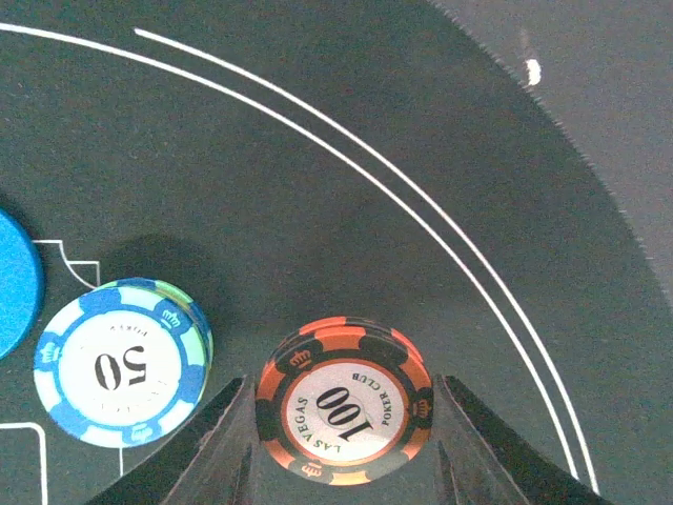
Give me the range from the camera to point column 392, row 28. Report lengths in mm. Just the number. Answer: 119
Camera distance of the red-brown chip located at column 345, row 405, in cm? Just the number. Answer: 9.0
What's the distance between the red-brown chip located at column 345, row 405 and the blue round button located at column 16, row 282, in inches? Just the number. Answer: 3.5
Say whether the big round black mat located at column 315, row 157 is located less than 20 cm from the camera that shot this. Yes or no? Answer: yes
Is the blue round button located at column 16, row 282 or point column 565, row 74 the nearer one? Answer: blue round button located at column 16, row 282
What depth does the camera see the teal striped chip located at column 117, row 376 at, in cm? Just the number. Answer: 10.1
